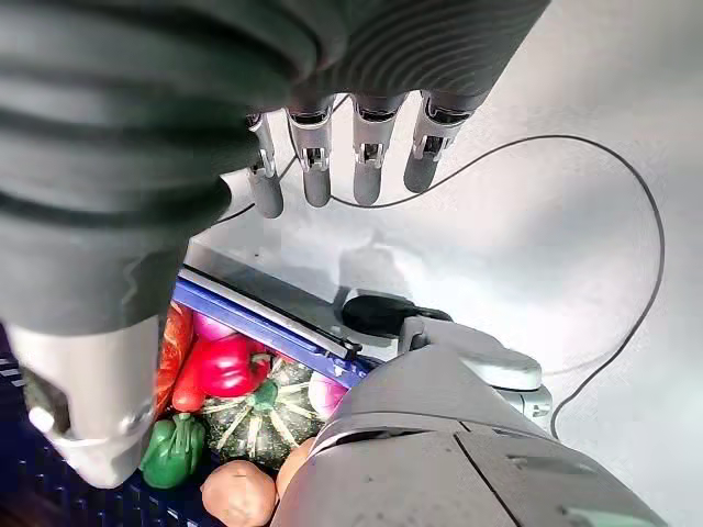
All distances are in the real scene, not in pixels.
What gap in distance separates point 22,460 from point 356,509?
526 mm

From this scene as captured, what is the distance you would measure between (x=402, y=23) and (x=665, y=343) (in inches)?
30.65

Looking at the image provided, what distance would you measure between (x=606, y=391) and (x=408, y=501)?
71.8 cm

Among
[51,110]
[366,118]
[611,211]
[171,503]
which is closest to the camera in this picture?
[51,110]

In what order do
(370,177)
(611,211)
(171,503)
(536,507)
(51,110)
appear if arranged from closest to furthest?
(51,110)
(536,507)
(370,177)
(171,503)
(611,211)

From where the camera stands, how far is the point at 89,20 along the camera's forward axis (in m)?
0.035

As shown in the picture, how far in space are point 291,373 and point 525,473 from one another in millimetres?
459

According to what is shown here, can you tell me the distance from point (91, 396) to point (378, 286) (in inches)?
22.87

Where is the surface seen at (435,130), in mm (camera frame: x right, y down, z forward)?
(44, -63, 149)

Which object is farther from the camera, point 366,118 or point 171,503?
point 171,503

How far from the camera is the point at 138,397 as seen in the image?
0.247 ft

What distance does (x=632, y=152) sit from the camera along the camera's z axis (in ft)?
1.825

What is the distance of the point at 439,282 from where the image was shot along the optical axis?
2.038 ft

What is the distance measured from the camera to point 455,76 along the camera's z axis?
9.8cm

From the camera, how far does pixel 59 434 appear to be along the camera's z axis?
0.236 feet

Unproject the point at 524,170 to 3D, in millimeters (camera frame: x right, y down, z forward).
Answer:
(316, -176, 575)

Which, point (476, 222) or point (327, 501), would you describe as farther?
point (476, 222)

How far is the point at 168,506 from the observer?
0.469 metres

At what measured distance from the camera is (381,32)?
72 mm

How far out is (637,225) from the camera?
57.3 centimetres

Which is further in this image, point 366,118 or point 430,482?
point 366,118

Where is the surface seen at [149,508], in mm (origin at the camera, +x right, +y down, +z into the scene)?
(-242, 308, 463)

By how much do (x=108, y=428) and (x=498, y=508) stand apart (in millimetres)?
93
